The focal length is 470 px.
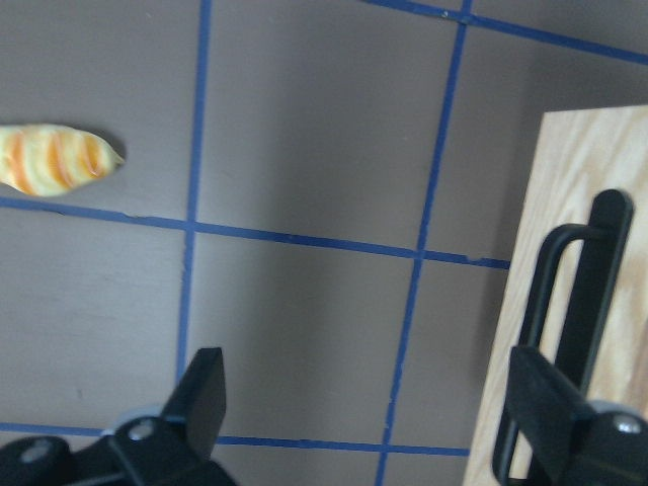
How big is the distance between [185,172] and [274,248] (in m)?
0.115

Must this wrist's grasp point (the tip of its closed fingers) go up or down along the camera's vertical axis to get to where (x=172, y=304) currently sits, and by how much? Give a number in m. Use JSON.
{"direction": "down", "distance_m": 0.026}

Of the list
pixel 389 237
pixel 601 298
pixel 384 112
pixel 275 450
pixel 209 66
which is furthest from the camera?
pixel 275 450

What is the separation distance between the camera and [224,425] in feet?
1.734

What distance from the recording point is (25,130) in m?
0.413

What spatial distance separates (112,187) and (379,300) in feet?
0.959

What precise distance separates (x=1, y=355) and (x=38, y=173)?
20.7 centimetres

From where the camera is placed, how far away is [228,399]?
52.2cm

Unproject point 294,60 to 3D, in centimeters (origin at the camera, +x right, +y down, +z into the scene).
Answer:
(-3.6, -17.2, 44.8)

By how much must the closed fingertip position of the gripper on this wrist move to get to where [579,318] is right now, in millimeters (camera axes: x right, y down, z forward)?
(128, 5, 108)

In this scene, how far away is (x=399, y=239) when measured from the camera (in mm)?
501

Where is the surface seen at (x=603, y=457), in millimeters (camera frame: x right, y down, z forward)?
(51, 40, 88)

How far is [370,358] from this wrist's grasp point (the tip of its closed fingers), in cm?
38.3

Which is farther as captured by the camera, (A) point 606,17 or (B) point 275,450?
(B) point 275,450

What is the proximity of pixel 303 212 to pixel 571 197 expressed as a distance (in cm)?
25.6

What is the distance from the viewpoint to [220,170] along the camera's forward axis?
1.522ft

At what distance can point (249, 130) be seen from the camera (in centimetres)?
45.8

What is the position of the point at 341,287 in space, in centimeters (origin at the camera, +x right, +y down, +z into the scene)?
(1.0, 4.9, 50.6)

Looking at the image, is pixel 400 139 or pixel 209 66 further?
pixel 400 139

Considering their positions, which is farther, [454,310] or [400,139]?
[454,310]

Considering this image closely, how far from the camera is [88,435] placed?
0.513 meters

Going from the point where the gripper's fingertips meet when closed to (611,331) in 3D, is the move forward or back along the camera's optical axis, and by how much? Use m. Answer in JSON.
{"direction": "forward", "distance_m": 0.110}

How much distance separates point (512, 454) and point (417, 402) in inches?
11.21

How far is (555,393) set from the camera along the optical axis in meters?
0.115

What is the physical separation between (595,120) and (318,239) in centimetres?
27.9

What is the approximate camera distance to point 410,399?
0.547 metres

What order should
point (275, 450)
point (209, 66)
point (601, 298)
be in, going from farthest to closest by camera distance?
point (275, 450)
point (209, 66)
point (601, 298)
